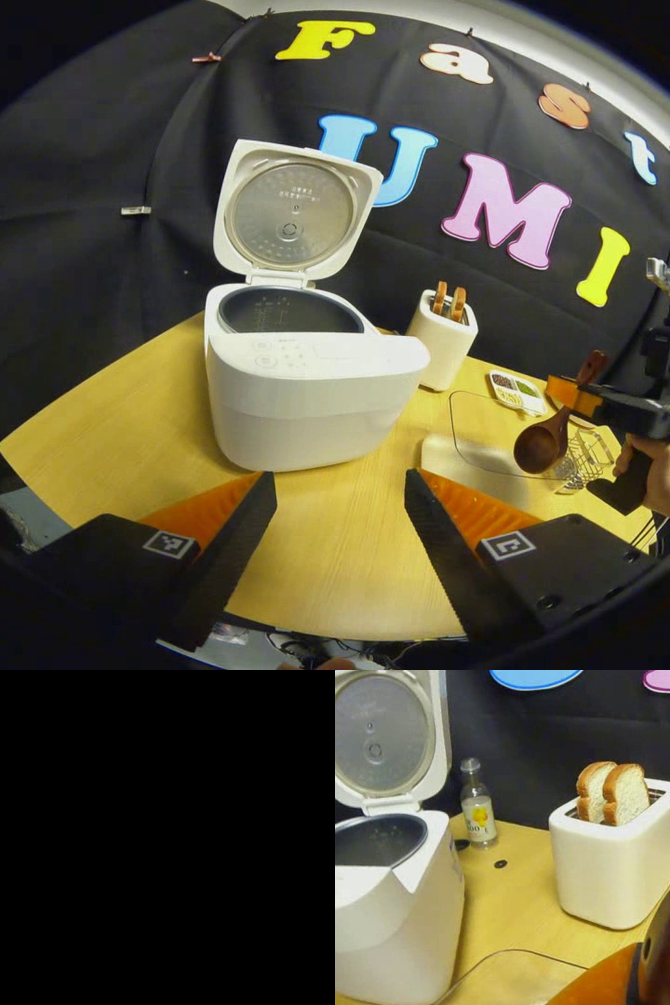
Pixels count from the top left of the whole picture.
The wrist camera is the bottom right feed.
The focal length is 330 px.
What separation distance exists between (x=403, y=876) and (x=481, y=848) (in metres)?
0.368

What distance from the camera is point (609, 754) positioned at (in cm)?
59.5

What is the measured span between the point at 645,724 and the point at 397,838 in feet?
1.637

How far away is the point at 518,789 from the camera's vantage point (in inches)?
30.03

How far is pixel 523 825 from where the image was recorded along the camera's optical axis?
804 mm

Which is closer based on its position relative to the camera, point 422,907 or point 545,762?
point 422,907

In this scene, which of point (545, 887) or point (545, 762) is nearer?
point (545, 887)

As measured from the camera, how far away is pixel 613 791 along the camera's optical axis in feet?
1.102

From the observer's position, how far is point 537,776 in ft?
2.350

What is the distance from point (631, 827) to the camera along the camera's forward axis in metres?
0.321

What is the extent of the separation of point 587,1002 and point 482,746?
0.753 meters

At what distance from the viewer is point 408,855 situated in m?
0.352

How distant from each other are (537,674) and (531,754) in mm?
203

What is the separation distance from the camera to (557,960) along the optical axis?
0.364 m

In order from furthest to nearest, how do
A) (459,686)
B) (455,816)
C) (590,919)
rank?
(455,816) → (459,686) → (590,919)

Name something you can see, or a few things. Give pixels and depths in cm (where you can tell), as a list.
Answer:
- small bottle [477, 803]: 62.7 cm
- clear glass dish [492, 997]
- white rice cooker [359, 917]
- white toaster [617, 862]: 33.1 cm

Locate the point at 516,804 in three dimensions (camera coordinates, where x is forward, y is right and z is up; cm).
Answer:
(78.5, 3.5, 9.0)

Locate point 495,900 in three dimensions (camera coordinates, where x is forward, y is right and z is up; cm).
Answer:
(51.0, -1.6, -11.2)
